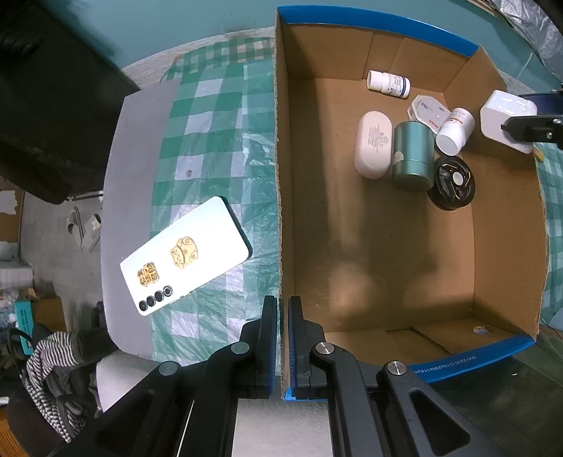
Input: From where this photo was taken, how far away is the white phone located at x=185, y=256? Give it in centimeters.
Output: 23.5 centimeters.
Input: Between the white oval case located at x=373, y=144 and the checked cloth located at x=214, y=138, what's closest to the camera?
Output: The white oval case.
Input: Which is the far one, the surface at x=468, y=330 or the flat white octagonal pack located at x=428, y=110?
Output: The flat white octagonal pack located at x=428, y=110.
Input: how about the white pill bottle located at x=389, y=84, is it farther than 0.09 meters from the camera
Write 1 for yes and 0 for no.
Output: 1
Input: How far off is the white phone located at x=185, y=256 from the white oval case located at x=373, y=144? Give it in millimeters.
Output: 225 millimeters.
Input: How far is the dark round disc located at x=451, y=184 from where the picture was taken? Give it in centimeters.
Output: 19.1 centimeters.
